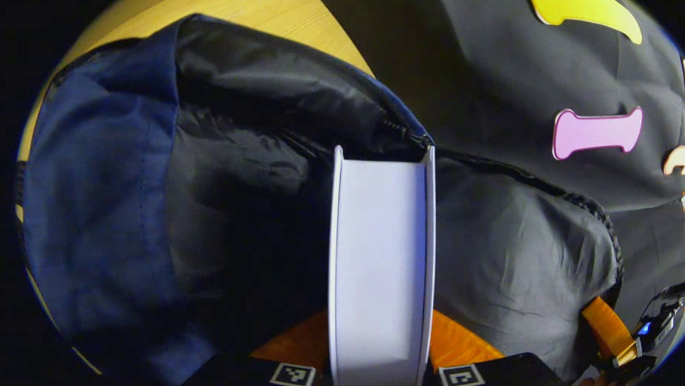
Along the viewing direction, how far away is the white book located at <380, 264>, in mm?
88 millimeters.
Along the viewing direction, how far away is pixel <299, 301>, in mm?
140 millimeters.
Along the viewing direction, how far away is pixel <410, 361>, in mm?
74 millimeters.
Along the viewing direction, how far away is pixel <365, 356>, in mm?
77 millimeters.
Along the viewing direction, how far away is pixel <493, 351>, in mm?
65 millimeters.
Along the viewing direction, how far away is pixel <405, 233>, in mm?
90 millimeters.
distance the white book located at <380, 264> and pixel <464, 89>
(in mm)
411 millimeters.
